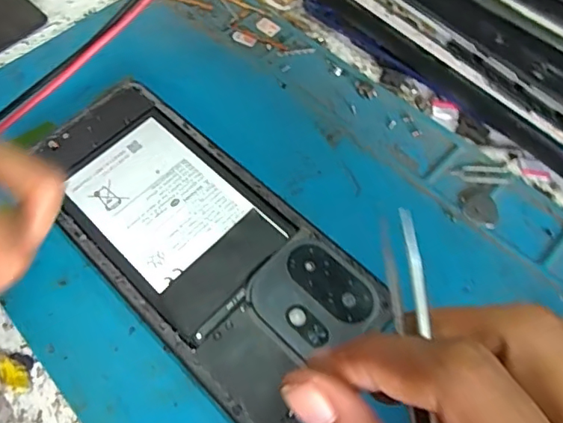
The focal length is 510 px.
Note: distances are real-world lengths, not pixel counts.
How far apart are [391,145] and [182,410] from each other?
14.6 cm

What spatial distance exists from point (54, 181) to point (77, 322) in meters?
0.063

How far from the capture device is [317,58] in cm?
27.0

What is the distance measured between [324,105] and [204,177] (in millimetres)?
75

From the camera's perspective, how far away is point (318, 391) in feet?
0.428

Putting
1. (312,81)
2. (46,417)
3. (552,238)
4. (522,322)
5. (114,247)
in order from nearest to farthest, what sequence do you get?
1. (522,322)
2. (46,417)
3. (114,247)
4. (552,238)
5. (312,81)

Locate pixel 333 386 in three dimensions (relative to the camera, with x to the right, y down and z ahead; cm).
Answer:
(1.2, 4.1, 13.1)

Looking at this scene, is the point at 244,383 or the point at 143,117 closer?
the point at 244,383

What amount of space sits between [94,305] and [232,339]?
5.8 centimetres

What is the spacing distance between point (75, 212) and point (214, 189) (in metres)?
0.059

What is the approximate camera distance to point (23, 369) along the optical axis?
0.623 ft

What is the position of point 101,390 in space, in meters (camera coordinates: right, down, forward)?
(-0.066, 0.065, 0.189)

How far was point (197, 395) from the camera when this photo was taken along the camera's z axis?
0.630 ft

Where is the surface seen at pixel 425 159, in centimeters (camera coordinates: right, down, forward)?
(6.5, -2.5, 24.6)

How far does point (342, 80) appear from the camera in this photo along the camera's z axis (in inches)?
10.45

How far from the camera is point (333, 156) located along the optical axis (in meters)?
0.244

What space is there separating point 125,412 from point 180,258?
0.058 metres

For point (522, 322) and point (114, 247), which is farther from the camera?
point (114, 247)

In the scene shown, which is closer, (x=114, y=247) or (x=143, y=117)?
(x=114, y=247)

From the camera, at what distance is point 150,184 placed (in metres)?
0.220

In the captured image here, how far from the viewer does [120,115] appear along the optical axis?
0.235 m

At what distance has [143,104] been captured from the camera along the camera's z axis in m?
0.239

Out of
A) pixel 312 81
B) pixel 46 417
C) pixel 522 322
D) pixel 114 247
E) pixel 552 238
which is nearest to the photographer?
pixel 522 322
